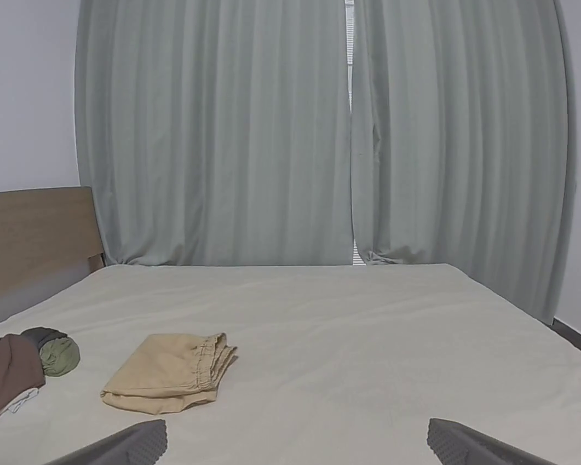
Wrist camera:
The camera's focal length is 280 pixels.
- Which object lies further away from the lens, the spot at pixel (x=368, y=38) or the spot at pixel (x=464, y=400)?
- The spot at pixel (x=368, y=38).
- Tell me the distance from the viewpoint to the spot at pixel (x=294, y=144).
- Around 1.39m.
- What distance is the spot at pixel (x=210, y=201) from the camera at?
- Around 1.47m.
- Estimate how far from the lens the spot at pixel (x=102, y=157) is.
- Around 1.44m.
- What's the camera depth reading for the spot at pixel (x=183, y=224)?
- Around 1.47m.
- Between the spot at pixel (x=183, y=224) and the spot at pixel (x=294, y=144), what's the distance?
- Around 0.70m.
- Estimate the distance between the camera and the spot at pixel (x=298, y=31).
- Around 1.30m.
